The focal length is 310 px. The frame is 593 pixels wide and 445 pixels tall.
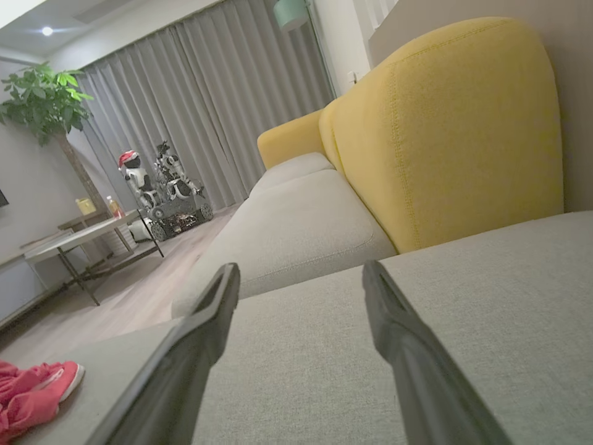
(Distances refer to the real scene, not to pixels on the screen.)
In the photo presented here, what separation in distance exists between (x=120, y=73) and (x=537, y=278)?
4.341 metres

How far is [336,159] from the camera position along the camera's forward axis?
68.71 inches

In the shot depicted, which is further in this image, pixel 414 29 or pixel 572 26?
pixel 414 29

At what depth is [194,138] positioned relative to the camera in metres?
3.729

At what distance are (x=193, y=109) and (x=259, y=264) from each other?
3.438m

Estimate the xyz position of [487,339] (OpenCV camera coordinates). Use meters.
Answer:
(0.169, 0.103, 0.259)

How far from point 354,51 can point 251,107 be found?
6.192 ft

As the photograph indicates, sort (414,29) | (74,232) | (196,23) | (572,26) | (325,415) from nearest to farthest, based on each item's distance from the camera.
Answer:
1. (325,415)
2. (572,26)
3. (414,29)
4. (74,232)
5. (196,23)

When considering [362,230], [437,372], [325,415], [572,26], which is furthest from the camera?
[362,230]

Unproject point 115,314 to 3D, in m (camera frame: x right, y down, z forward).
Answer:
(-1.057, 0.534, 1.727)

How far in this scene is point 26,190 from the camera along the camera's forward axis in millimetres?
2728

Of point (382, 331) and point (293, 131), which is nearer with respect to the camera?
point (382, 331)

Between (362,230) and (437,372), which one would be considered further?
(362,230)

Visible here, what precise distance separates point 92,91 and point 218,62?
1.552m

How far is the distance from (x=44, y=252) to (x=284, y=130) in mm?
2080

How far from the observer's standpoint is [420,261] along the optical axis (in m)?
0.434

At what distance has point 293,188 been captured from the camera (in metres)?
1.349

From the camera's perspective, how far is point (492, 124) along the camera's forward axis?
51.6cm

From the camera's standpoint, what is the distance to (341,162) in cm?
155.8

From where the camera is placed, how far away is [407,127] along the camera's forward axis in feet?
1.762

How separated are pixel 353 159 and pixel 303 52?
293.5cm

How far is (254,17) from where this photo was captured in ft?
11.107

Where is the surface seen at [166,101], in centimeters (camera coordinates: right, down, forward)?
(-150.6, -139.5, 363.5)
